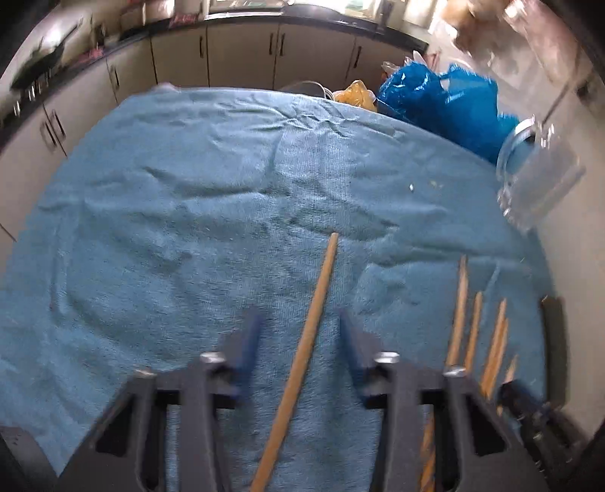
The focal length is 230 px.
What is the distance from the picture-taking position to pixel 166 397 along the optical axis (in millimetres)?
61

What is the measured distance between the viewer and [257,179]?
0.17 meters

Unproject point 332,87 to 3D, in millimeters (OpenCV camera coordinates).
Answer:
(167, -850, 970)

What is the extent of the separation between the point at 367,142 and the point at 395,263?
143mm

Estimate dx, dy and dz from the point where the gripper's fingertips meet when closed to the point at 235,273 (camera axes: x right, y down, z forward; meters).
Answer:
(-0.039, -0.023, 0.006)

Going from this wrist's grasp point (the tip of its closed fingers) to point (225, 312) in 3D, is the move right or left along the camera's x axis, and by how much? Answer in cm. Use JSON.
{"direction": "left", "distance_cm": 4.2}

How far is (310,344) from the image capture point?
12.2 centimetres

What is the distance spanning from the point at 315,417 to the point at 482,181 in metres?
0.35

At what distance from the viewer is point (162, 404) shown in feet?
0.20

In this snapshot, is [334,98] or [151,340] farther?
[334,98]

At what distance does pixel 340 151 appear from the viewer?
8.16 inches

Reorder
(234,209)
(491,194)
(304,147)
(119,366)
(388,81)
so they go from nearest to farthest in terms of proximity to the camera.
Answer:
1. (119,366)
2. (234,209)
3. (304,147)
4. (491,194)
5. (388,81)

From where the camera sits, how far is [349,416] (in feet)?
0.34

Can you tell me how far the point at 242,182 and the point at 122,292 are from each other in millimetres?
119

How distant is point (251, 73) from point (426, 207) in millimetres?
1207

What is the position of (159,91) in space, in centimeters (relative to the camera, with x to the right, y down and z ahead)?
(-22.5, -25.8, 25.2)

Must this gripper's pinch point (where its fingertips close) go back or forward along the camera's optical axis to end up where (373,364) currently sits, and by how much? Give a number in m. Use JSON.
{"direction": "back", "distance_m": 0.059}

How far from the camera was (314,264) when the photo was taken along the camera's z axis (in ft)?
0.48

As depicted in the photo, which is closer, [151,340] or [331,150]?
[151,340]

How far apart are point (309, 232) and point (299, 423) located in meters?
0.12

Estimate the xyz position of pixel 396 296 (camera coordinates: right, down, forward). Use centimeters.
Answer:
(6.5, 2.9, 14.5)

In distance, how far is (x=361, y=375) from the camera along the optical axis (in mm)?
69

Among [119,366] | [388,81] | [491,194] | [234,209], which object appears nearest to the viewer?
[119,366]

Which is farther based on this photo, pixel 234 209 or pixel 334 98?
pixel 334 98

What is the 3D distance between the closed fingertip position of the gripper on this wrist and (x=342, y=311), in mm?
25

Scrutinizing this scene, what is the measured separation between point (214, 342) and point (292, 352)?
4.4cm

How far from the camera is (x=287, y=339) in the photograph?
4.83 inches
